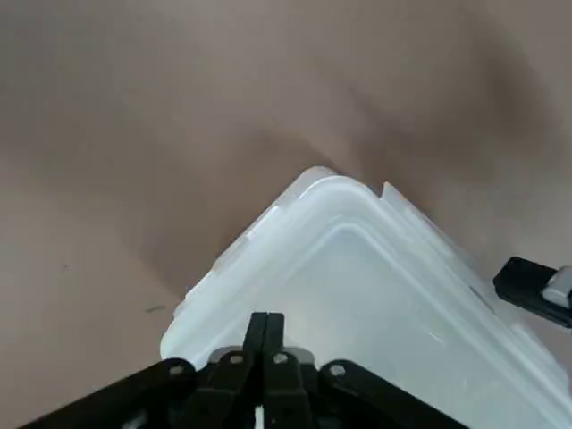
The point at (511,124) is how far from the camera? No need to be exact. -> 10in
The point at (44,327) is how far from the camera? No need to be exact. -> 12in
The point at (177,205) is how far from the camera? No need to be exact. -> 11in
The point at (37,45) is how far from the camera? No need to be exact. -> 10in
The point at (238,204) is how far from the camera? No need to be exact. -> 11in
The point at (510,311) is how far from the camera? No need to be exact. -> 8in
